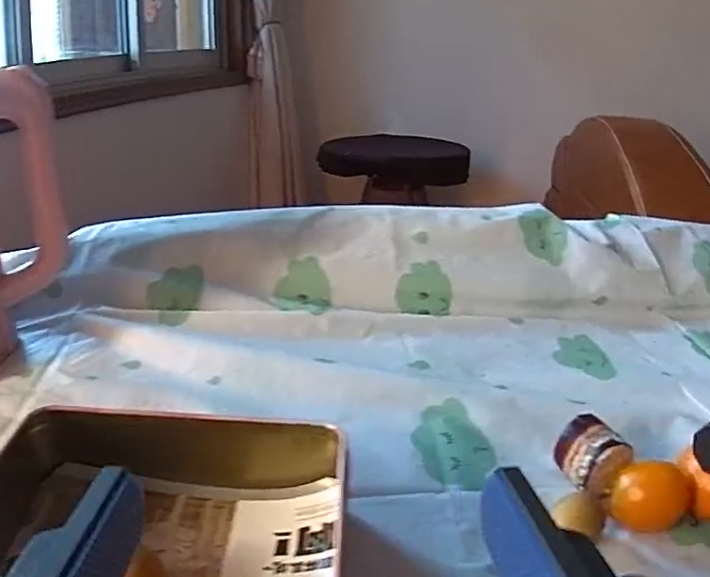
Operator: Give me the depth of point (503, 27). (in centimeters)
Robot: 227.8 centimeters
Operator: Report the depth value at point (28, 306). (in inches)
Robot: 16.4 inches
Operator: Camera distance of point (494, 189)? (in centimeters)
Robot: 256.6 centimeters
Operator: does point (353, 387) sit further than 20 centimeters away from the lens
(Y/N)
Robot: Y
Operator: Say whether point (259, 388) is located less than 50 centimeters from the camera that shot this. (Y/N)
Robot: Y
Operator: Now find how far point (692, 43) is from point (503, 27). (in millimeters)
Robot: 876 millimeters
